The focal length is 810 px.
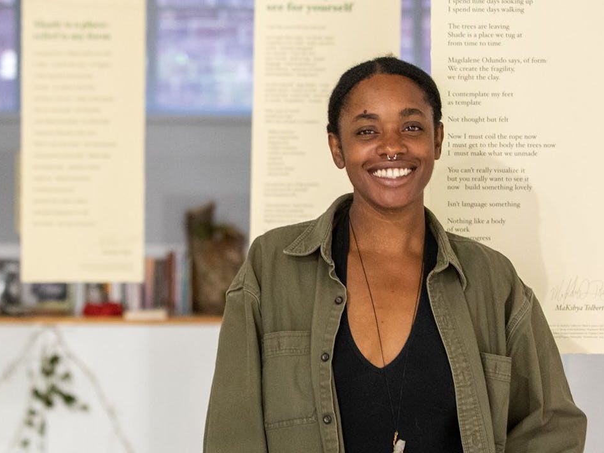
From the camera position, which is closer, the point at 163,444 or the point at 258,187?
the point at 258,187

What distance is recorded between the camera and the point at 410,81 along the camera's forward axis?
1657 millimetres

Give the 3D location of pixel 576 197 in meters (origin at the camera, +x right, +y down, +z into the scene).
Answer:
(0.73, -0.08, 2.18)

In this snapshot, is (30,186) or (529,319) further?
(30,186)

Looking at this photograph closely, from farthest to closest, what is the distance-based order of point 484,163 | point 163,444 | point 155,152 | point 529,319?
point 155,152
point 163,444
point 484,163
point 529,319

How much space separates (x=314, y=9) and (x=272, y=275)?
3.07ft

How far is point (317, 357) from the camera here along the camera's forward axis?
1541mm

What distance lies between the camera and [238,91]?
23.0 feet

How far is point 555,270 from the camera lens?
85.4 inches

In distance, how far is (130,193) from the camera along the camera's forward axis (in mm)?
2412

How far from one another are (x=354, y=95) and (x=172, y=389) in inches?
83.5

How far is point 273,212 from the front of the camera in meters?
2.27

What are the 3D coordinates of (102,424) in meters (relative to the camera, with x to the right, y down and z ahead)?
(-0.83, 0.82, 3.39)

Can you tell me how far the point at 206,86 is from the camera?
7010 millimetres

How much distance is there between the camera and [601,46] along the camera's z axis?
218cm

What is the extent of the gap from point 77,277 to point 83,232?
0.44 ft

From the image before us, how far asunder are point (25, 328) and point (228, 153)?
11.6ft

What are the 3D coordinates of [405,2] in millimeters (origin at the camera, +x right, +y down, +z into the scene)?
(877, -1897, 6880)

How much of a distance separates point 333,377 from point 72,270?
1.15 meters

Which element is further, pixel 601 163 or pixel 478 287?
pixel 601 163

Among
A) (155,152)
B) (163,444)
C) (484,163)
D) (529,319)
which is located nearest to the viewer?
(529,319)

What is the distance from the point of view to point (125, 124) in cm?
240

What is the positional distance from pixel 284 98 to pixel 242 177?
15.0 ft
